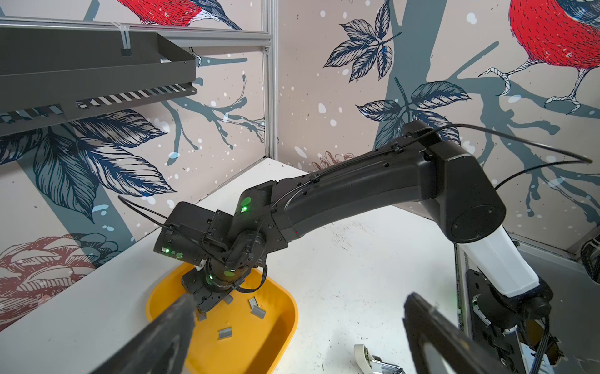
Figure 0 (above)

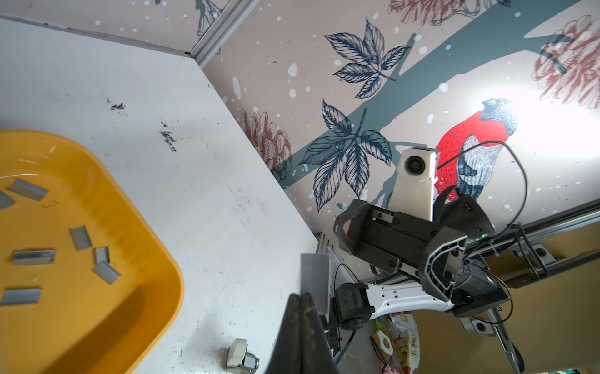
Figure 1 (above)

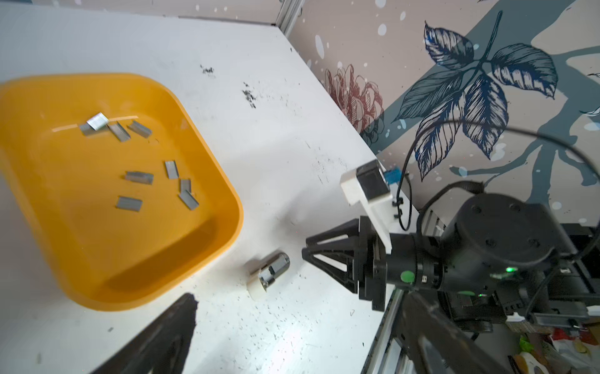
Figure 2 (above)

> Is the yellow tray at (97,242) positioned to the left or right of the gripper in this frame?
left
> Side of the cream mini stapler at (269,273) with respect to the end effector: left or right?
left
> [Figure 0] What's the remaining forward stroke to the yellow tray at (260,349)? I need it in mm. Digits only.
144
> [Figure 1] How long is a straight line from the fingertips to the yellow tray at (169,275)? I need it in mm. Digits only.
251
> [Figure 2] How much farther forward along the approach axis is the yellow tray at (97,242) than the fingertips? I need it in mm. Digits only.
118
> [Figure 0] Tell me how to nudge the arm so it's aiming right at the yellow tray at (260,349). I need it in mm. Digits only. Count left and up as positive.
64, -317
